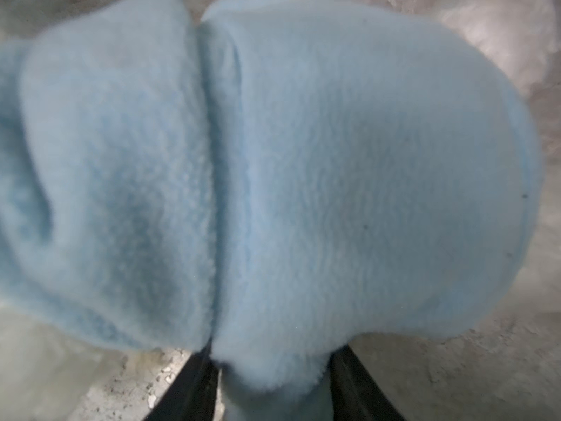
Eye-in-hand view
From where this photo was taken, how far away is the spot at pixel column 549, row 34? The camera is 7 inches from the spot at pixel column 549, row 34.
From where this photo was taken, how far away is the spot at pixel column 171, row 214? The camera is 2 inches from the spot at pixel column 171, row 214.
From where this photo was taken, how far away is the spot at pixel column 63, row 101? The camera is 2 inches from the spot at pixel column 63, row 101.
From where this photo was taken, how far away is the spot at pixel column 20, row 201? The camera is 2 inches from the spot at pixel column 20, row 201.
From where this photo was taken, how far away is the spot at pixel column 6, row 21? The camera is 8 inches from the spot at pixel column 6, row 21.
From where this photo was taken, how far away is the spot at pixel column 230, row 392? The camera is 3 inches from the spot at pixel column 230, row 392.
